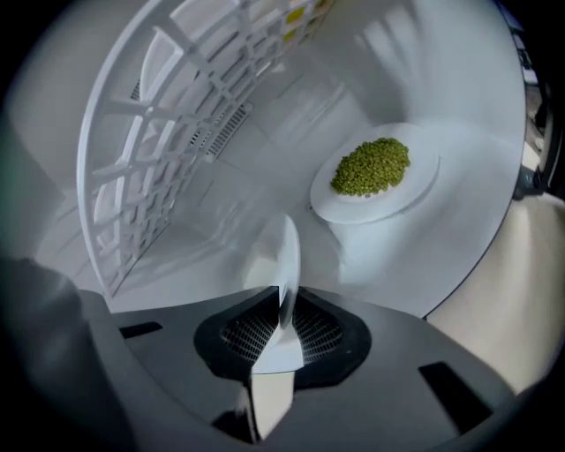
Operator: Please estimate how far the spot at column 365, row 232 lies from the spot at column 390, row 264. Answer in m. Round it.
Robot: 0.03
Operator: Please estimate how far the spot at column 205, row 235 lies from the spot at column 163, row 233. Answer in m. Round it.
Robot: 0.07
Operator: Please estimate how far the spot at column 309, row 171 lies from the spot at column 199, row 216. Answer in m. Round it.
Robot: 0.20
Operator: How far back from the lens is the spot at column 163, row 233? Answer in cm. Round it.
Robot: 17
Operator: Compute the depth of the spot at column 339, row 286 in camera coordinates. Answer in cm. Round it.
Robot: 10
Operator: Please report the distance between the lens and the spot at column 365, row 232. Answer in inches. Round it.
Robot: 4
